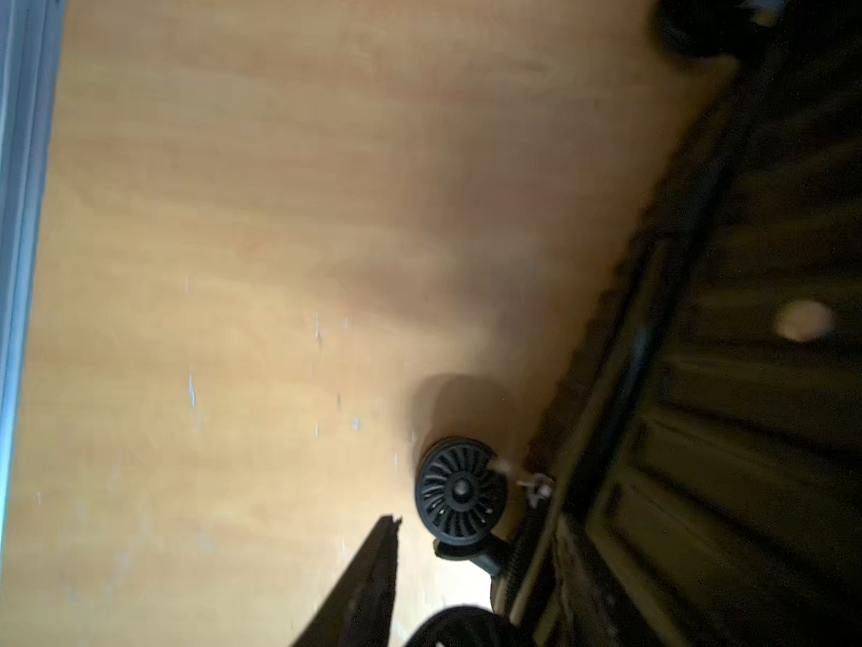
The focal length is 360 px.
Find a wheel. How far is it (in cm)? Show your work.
Position in the image: (458, 490)
Edges: (415, 481), (505, 502)
Span in the image = √((505 − 415)² + (502 − 481)²) = 92 px
True span ≈ 5.9 cm
Depth = focal length × true span / span in the image = 360 × 5.9 / 92 = 23.1 cm
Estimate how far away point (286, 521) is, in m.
0.231
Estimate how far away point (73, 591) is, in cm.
21.8
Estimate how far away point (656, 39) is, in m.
0.264
